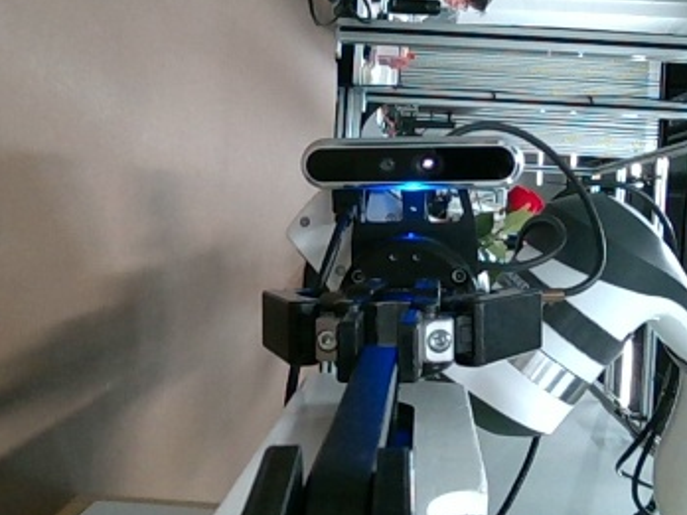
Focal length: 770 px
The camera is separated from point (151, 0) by 470 millimetres.
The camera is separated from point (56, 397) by 388 millimetres.
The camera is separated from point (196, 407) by 643 millimetres.
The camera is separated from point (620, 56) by 1344 millimetres.
